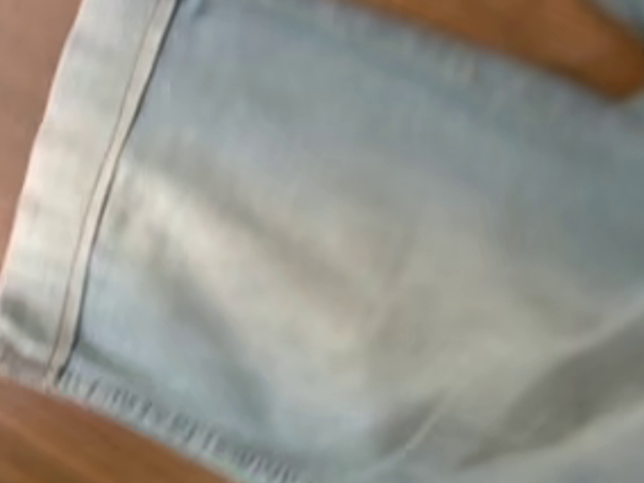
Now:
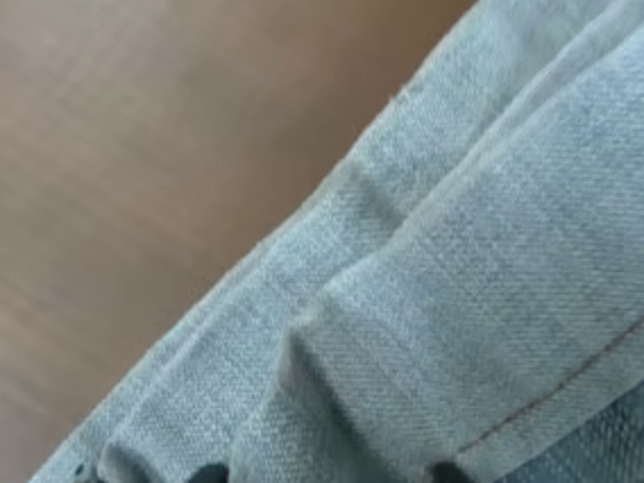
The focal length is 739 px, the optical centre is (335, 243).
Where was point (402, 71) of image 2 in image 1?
out of view
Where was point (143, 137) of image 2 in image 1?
out of view
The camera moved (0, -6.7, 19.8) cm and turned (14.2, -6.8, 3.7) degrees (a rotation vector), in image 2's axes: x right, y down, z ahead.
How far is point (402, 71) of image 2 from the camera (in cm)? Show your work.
Same point in image 1: out of view, so can't triangulate
Depth ~ 10.3 cm
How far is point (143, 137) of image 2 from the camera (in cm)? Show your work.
Same point in image 1: out of view, so can't triangulate
Depth ~ 10.5 cm
